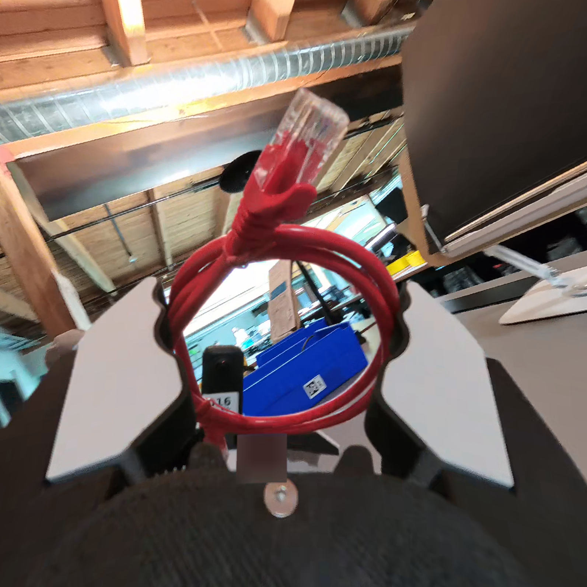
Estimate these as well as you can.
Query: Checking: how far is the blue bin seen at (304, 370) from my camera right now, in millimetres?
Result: 592 mm
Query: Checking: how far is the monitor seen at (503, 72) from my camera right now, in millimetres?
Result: 386 mm
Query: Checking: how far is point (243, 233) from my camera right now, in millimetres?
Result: 94 mm
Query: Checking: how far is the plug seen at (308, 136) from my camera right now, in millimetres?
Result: 78 mm
